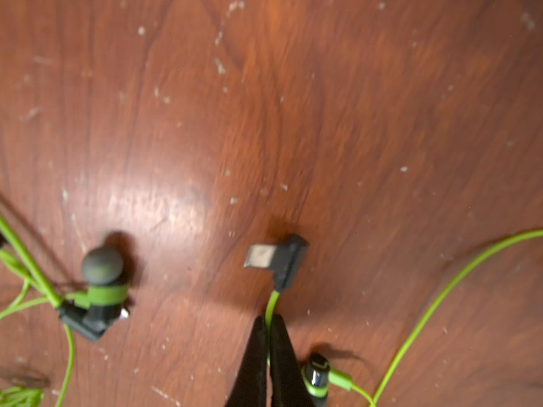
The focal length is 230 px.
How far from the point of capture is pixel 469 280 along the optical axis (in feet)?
0.294

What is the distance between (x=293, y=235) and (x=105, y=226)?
0.065m

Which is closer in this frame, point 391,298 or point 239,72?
point 239,72

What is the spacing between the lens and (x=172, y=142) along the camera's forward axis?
0.068m

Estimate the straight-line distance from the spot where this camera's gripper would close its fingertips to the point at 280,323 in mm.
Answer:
10

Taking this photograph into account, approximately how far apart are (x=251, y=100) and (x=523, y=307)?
13.2cm

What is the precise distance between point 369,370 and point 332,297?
0.158 ft

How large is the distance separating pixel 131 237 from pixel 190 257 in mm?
21

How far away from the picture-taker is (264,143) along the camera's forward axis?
0.068 m

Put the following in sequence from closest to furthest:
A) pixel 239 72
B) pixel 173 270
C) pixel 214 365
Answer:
pixel 239 72 → pixel 173 270 → pixel 214 365

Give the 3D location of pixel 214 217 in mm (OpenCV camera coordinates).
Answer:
(-19, 4, 78)

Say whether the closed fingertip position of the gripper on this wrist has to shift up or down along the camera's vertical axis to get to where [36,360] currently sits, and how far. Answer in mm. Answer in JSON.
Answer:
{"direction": "down", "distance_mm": 18}

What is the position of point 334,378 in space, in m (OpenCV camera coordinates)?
(0.029, 0.076, 0.108)

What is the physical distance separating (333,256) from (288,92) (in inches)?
2.15

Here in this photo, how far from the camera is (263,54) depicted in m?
0.059

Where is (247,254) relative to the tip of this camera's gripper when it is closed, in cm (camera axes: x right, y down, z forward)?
(-0.9, -3.2, -1.2)

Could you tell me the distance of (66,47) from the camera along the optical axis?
0.058m

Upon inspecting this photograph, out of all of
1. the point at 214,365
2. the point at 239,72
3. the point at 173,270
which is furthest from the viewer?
the point at 214,365

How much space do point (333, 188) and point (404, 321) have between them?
0.220 ft

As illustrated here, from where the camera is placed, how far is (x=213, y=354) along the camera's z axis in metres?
0.105

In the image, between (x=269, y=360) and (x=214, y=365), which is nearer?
(x=269, y=360)

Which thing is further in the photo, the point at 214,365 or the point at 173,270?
the point at 214,365

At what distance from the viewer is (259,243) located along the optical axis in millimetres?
82

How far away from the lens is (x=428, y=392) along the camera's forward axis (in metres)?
0.118

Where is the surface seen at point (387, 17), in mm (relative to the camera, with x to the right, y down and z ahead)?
(29, -43, 57)

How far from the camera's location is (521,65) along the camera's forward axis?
61 millimetres

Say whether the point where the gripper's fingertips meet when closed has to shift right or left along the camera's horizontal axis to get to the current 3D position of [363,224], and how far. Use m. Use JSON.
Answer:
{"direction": "right", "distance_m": 0.032}
